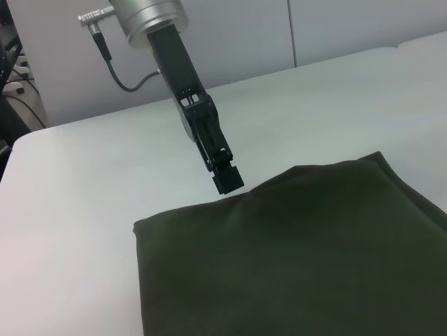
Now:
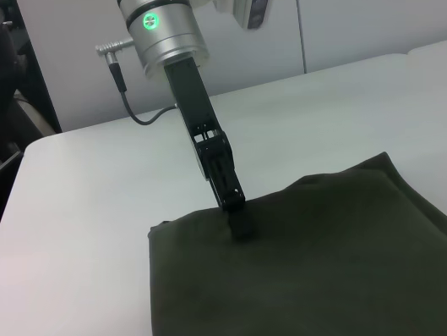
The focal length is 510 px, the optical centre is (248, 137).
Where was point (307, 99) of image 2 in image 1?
[297, 92]
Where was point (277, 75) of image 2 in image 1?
[268, 69]
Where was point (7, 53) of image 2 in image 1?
out of view
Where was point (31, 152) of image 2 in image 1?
[19, 147]
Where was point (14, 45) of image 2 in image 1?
[2, 40]
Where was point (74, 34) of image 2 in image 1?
[62, 27]
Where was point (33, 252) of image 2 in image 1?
[21, 246]
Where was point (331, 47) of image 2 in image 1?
[322, 40]
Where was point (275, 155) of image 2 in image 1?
[266, 147]
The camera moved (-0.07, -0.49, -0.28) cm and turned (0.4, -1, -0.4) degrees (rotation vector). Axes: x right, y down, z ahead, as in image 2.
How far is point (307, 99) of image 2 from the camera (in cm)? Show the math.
Match in image 1: (297, 92)
Lens distortion: small
With the camera's turn undone = (297, 92) rotated by (-0.4, 1, 0.4) degrees = (306, 96)
Disparity in y = 96 - 99 = -3 px, too small to triangulate
Depth by eye ~ 72.8 cm
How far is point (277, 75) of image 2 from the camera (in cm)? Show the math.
Match in image 1: (268, 69)
Lens distortion: small
With the camera's turn undone = (268, 69) rotated by (-0.4, 1, 0.4) degrees = (277, 73)
Disparity in y = 73 - 75 = -2 px, too small to triangulate
Depth by eye ~ 84.6 cm
